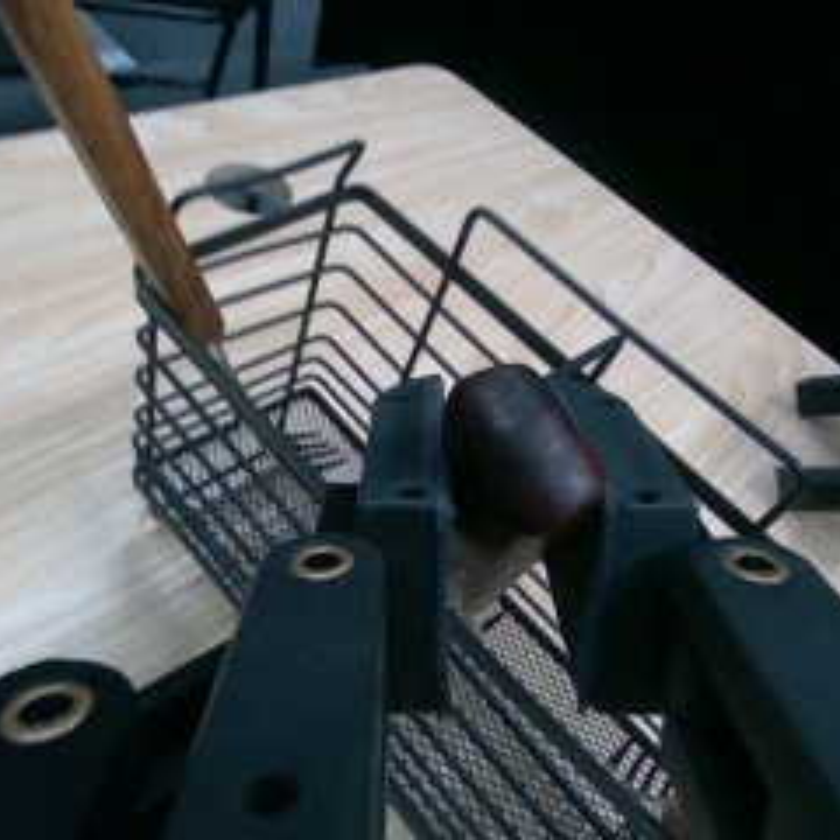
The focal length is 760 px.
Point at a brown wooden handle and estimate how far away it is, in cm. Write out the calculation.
Position in the image: (117, 169)
Endpoints: (93, 178), (142, 150)
Size in the image = √((142 − 93)² + (178 − 150)²) = 56 px
Real size ≈ 1.1 cm
Depth = focal length × real size / size in the image = 760 × 1.1 / 56 = 14.9 cm
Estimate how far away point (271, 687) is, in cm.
5.7
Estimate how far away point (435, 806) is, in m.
0.24
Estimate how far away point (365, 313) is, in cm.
39.2
